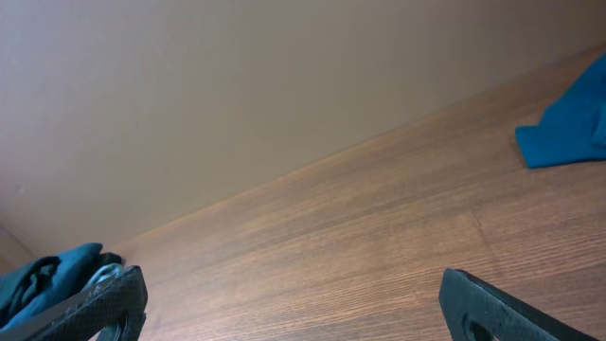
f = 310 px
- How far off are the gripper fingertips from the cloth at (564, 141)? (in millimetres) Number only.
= 391
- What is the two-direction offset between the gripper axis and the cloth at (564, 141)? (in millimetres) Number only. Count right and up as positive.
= (295, -42)
